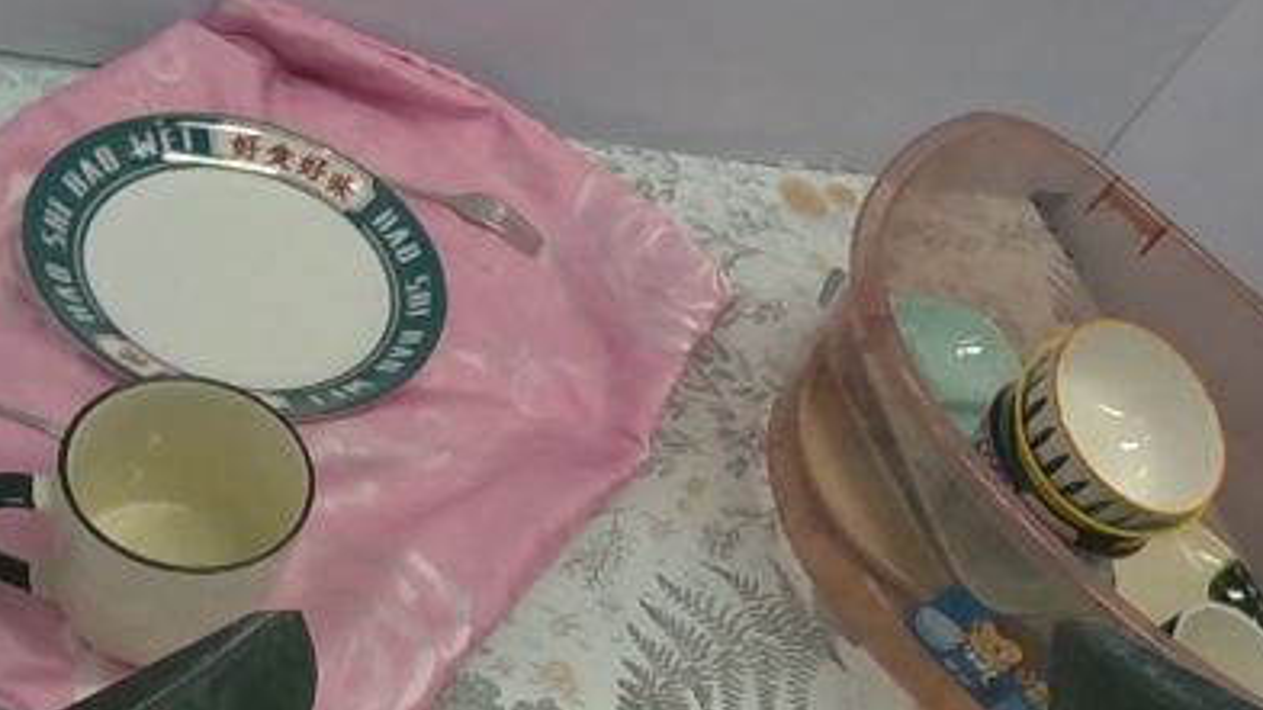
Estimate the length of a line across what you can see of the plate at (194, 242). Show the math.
Real size: about 20.2 cm
Opposite edges: (26, 199), (446, 319)
Size in pixels = sqrt((446 - 26)^2 + (319 - 199)^2) = 437 px
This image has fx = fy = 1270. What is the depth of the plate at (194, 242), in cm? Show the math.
Depth = focal length * real size / size in pixels = 1270 * 20.2 / 437 = 58.7 cm
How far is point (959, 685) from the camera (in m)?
0.628
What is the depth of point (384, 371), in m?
0.622
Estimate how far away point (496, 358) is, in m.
0.675
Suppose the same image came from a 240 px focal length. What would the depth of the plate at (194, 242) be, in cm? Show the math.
Depth = focal length * real size / size in pixels = 240 * 20.2 / 437 = 11.1 cm
